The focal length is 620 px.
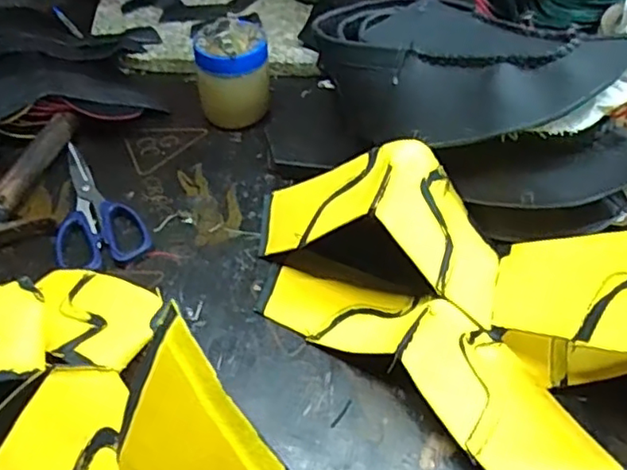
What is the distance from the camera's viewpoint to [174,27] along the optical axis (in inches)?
30.17

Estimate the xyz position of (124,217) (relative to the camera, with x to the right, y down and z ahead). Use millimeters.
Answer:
(-175, -16, 564)

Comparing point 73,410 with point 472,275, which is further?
point 472,275

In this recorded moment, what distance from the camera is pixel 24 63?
662 millimetres

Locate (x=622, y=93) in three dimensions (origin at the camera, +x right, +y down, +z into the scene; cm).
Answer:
(20.3, -9.3, 41.6)

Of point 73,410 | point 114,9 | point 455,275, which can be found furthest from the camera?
point 114,9

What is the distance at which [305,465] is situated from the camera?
41.1 cm

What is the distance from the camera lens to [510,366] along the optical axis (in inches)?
17.44

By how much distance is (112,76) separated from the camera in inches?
27.90

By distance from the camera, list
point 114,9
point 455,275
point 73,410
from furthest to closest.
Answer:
point 114,9, point 455,275, point 73,410

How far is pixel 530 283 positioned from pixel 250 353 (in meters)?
0.214

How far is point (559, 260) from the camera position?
0.450 m

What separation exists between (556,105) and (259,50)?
298 millimetres

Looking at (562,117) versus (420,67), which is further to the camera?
(420,67)

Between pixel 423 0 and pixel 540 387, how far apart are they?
342 millimetres

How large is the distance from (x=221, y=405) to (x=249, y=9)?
64.7cm

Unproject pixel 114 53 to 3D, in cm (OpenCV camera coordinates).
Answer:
(-24.0, -21.8, 73.0)

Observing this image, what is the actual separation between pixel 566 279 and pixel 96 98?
0.494 m

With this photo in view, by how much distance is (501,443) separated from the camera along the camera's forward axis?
40.6cm

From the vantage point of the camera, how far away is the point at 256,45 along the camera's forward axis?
23.85 inches

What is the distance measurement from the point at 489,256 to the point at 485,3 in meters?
0.293

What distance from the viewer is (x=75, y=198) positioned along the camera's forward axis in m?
0.581

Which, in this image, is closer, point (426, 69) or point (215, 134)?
point (426, 69)
